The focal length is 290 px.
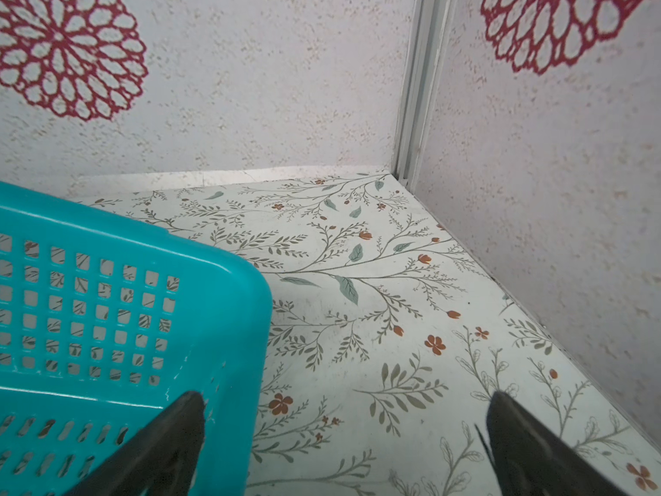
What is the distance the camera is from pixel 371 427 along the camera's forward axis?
189 millimetres

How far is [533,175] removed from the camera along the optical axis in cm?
30.2

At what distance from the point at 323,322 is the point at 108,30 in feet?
1.333

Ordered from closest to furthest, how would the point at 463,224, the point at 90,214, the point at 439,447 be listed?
the point at 90,214 → the point at 439,447 → the point at 463,224

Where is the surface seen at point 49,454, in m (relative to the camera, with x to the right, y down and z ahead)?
(-0.150, 0.104, 0.168)

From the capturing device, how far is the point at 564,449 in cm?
6.6

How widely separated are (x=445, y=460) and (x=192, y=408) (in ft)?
0.521

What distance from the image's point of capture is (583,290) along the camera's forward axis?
26.6 centimetres

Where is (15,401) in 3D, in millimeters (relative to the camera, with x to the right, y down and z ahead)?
(-179, 82, 179)

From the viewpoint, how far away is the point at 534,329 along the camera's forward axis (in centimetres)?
24.9

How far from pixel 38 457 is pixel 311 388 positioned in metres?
0.148

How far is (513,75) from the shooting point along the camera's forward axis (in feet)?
1.017

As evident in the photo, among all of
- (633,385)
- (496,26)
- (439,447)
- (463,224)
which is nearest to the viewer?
(439,447)

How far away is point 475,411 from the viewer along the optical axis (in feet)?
0.645

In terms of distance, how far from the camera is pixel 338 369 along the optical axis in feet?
0.721

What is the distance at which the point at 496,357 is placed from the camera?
8.94 inches

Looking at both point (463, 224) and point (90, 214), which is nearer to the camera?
point (90, 214)

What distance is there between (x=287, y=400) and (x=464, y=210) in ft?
1.124

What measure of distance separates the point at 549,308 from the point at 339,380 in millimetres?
250

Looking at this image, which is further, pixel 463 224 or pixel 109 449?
pixel 463 224

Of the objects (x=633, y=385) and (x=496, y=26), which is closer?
(x=633, y=385)

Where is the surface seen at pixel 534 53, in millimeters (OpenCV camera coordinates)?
(212, -188, 284)

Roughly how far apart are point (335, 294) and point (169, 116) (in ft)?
1.124
